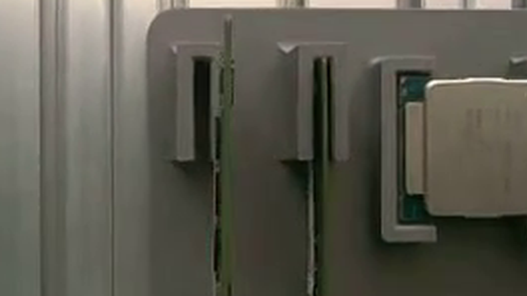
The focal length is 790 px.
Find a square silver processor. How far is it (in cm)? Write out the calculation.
Position in the image: (484, 151)
Endpoints: (475, 78), (480, 216)
Span in pixels = sqrt((480 - 475)**2 + (216 - 78)**2) = 138 px
True span ~ 4.3 cm
Depth = focal length * true span / span in pixels = 790 * 4.3 / 138 = 24.6 cm
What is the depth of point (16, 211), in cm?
26.3
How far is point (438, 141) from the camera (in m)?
0.245
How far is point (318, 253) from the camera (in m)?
0.240
